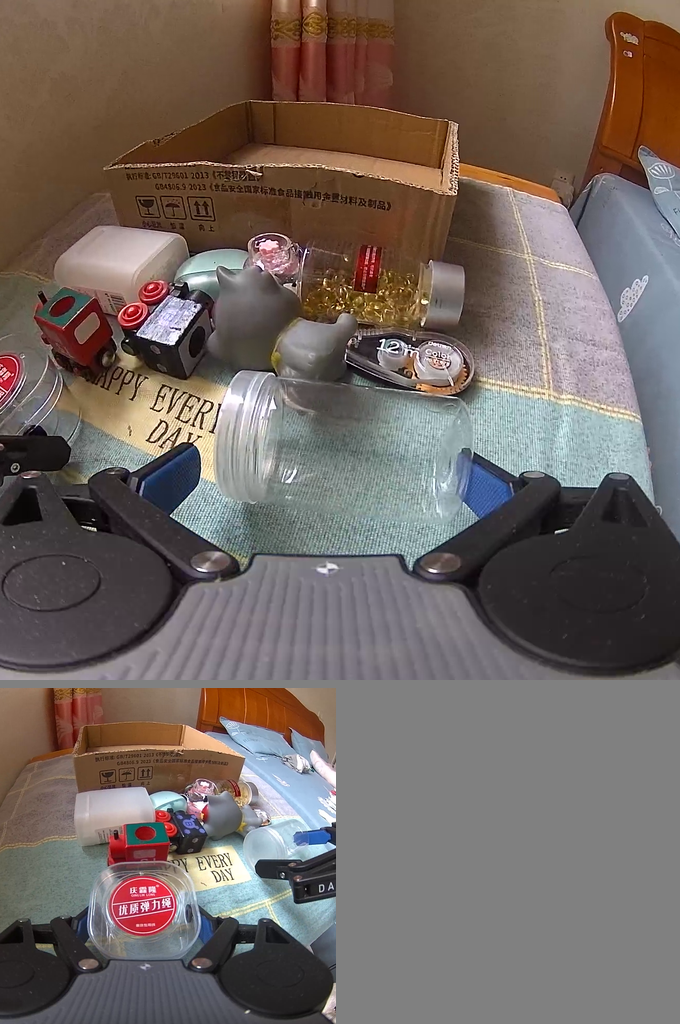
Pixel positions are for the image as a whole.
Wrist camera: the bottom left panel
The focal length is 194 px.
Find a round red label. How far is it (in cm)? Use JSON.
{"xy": [143, 908], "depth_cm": 11.8}
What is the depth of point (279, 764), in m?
0.852
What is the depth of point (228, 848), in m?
0.221
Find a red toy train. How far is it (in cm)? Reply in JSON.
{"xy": [139, 843], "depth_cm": 15.2}
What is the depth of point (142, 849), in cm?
15.4
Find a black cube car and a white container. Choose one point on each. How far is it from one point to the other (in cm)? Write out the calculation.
Black cube car: pixel (188, 835), depth ≈ 18.9 cm
White container: pixel (111, 815), depth ≈ 18.9 cm
Gap across the image ≈ 8.1 cm
Depth gap = 18.9 - 18.9 = 0.0 cm
Straight-line distance = sqrt(gap across the image^2 + depth gap^2) = sqrt(8.1^2 + 0.0^2) = 8.1 cm
